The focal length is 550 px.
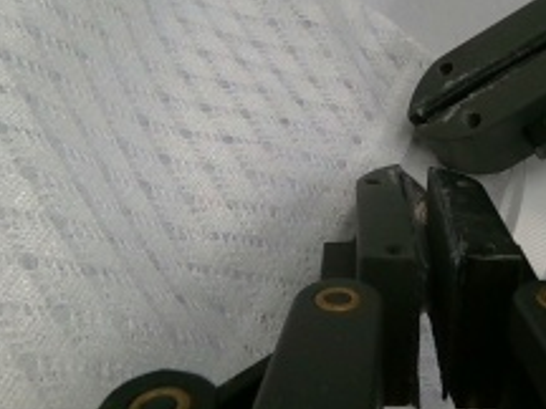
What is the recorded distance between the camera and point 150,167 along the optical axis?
0.11 meters

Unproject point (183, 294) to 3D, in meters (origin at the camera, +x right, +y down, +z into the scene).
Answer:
(-0.015, 0.016, 0.100)

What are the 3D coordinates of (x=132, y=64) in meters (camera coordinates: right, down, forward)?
(-0.027, -0.028, 0.114)

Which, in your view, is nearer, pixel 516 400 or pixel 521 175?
pixel 516 400

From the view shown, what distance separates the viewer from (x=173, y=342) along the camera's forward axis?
0.10 metres

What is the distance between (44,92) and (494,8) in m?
0.12

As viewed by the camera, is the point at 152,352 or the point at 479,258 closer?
the point at 479,258

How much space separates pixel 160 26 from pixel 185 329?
0.06 m

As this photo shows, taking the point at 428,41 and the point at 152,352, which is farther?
the point at 428,41

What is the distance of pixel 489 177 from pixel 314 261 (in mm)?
45

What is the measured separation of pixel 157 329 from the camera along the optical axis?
9.7 cm

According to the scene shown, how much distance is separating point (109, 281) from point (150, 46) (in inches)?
1.92

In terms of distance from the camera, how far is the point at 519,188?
0.374 ft

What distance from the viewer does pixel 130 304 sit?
0.320 ft

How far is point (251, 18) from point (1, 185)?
0.203 ft

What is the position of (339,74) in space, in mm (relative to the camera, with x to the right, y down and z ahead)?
(16, -30, 125)

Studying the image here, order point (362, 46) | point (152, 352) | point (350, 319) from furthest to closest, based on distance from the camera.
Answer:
point (362, 46)
point (152, 352)
point (350, 319)

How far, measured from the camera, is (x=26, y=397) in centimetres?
8.9

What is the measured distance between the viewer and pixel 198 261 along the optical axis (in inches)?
4.06

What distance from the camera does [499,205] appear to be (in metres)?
0.12

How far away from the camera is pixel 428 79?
11.2 centimetres

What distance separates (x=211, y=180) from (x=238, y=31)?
0.120ft

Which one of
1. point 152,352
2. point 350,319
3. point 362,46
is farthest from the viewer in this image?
point 362,46
